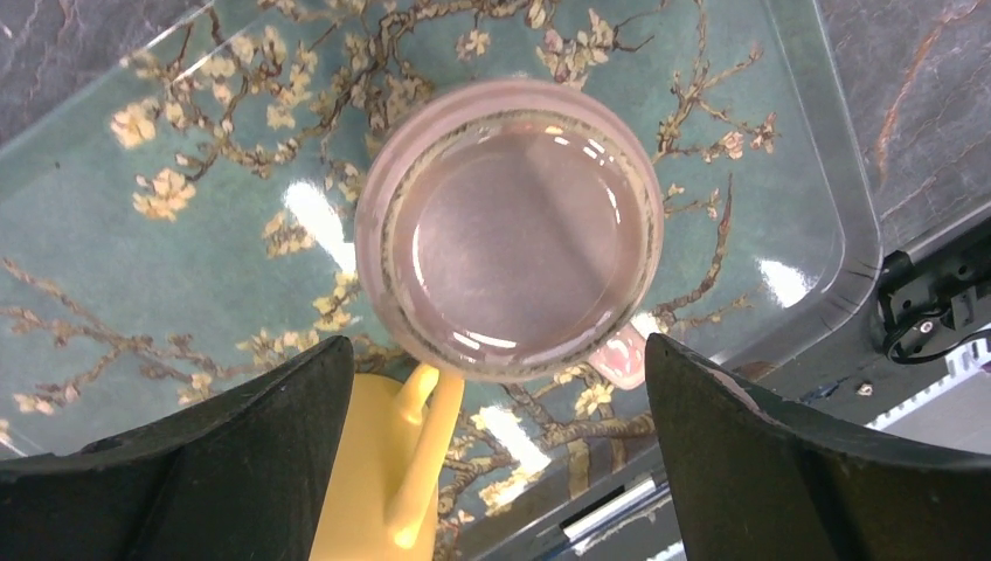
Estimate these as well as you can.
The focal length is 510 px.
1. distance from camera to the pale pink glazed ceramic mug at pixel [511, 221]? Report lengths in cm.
roughly 12.9 centimetres
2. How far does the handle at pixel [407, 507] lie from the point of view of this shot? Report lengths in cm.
roughly 19.2 centimetres
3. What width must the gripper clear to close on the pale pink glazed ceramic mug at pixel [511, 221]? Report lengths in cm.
roughly 8.1 centimetres
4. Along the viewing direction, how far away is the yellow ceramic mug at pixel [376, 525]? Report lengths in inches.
roughly 7.4 inches
